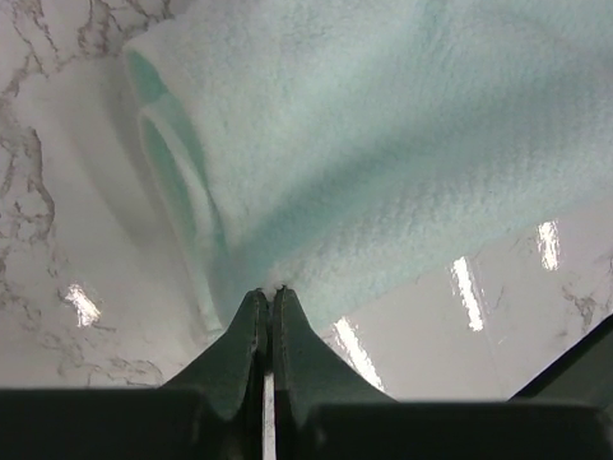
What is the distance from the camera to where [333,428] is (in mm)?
33

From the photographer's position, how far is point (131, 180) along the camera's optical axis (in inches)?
6.10

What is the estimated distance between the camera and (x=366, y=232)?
0.158 m

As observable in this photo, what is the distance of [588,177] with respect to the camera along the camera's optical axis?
181 millimetres

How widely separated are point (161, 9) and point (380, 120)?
77 mm

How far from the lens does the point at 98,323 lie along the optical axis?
16.5cm

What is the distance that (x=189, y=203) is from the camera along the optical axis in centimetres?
15.5

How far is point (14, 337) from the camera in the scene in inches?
6.04

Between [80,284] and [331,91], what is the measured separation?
102 millimetres

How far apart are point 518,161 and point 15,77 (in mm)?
156

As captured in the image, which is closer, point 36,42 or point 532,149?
point 36,42

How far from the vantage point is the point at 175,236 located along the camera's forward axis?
16.8 centimetres

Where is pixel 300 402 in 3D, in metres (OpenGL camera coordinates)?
(-0.001, -0.025, -0.072)

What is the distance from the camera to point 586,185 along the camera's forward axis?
0.182 meters

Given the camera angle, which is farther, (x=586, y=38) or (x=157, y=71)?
(x=586, y=38)

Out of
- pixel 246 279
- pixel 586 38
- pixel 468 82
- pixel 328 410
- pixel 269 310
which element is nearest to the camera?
pixel 328 410

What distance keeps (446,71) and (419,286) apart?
98 millimetres

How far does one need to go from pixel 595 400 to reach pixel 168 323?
1.012ft

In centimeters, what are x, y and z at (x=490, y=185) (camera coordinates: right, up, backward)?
(6.1, 1.5, -17.0)

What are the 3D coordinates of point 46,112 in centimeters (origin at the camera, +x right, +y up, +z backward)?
(-7.4, 3.3, -13.7)

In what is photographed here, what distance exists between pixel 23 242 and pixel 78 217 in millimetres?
18

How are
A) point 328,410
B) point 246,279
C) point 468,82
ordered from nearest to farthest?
point 328,410 → point 246,279 → point 468,82

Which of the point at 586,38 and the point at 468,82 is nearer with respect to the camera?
the point at 468,82
